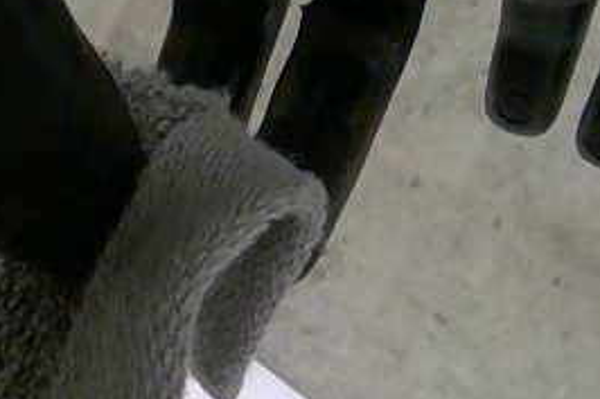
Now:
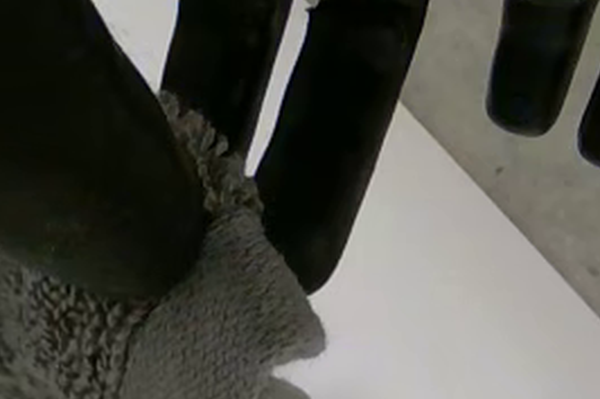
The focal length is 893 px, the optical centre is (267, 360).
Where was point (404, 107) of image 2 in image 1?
out of view
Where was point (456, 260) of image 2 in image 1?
out of view
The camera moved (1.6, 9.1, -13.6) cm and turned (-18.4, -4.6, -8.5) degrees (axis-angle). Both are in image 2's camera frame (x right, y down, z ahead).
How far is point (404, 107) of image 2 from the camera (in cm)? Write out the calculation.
In image 1: out of view, so can't triangulate
Depth by eye ≈ 64.2 cm
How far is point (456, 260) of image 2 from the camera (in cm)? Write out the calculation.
In image 1: out of view, so can't triangulate
Depth by eye ≈ 50.1 cm
